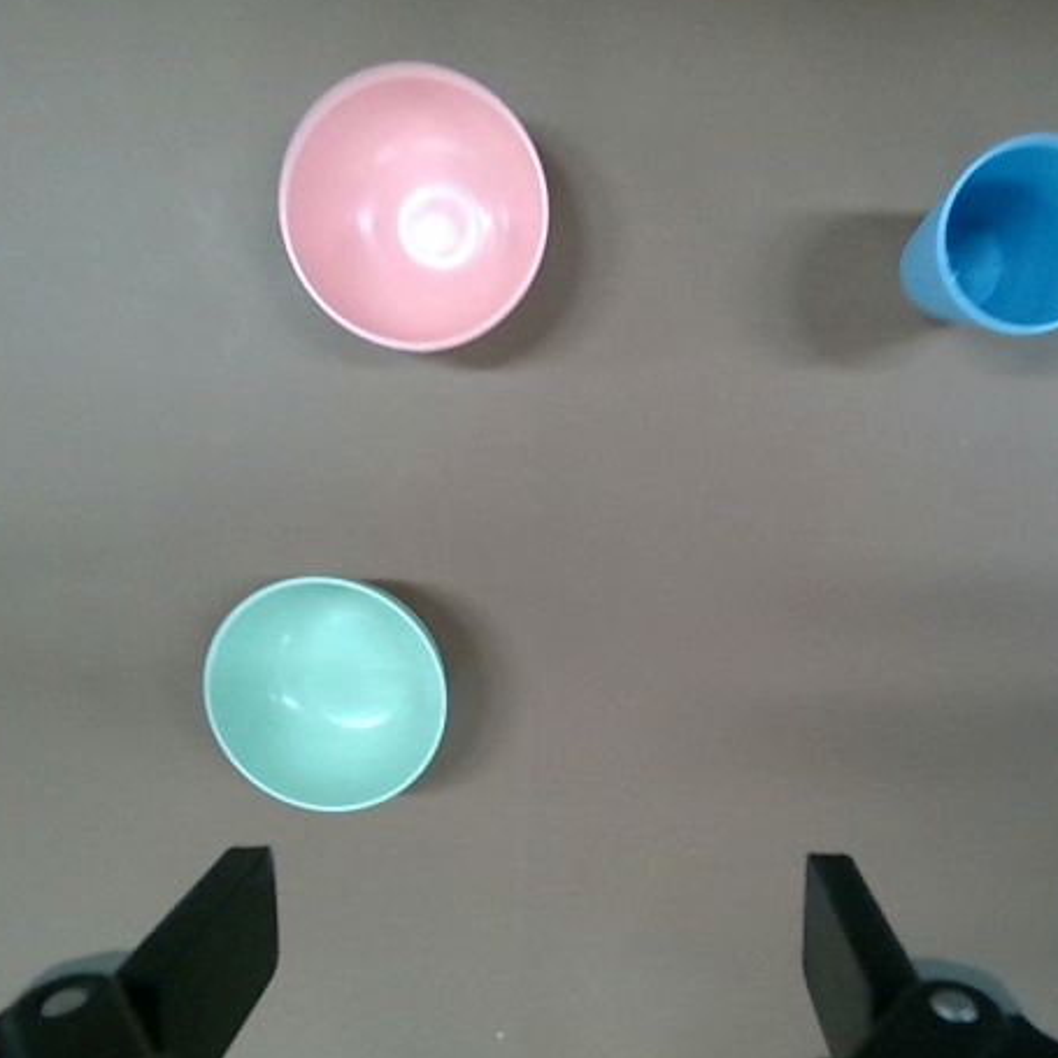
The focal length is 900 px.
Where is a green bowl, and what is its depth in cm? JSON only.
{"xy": [326, 687], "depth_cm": 54.9}
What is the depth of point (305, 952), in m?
0.583
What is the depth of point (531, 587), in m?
0.536
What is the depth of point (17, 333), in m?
0.520
